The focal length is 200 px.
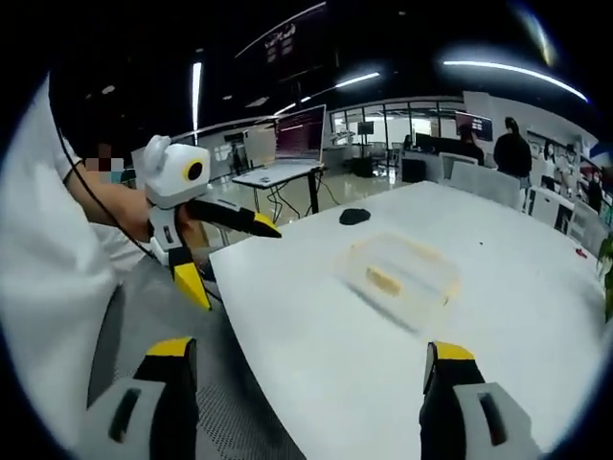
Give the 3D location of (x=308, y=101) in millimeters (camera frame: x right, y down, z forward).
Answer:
(44, -4278, 4901)

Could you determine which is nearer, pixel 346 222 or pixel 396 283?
pixel 396 283

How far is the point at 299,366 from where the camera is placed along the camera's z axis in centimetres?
23.1

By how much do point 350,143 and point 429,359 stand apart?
580.4 centimetres

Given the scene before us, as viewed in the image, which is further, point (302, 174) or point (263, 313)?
point (302, 174)

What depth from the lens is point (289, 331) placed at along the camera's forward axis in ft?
0.943

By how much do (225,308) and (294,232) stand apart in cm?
31.1

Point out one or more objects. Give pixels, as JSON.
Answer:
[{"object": "clear container", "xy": [403, 278]}]

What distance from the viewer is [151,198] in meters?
0.181

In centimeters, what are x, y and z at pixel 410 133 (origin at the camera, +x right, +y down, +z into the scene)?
(258.8, -279.3, 402.9)

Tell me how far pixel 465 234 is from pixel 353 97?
5.783 meters

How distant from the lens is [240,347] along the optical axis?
11.07 inches

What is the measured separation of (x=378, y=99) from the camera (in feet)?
13.318

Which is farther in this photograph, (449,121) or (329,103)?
(329,103)

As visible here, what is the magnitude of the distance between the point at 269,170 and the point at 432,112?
493.9 cm

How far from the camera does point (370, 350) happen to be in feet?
0.781

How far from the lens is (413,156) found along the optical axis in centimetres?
350.6

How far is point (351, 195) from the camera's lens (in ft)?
11.541
